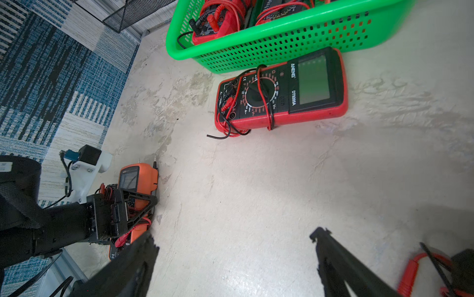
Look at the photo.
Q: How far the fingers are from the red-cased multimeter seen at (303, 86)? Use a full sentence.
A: The red-cased multimeter seen at (303, 86) sits 0.198 m from the gripper's fingertips.
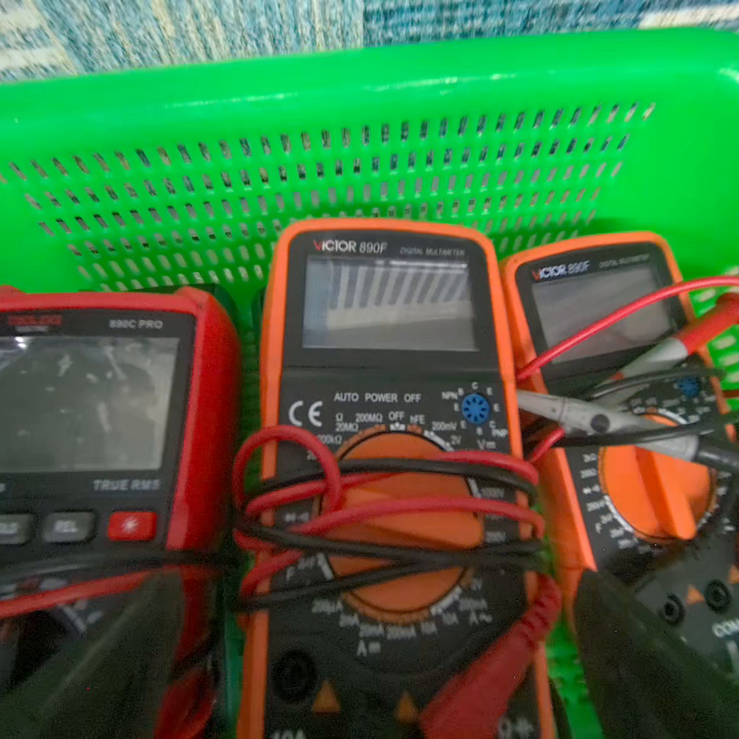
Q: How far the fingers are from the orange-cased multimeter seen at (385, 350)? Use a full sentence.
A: The orange-cased multimeter seen at (385, 350) sits 0.059 m from the gripper's fingertips.
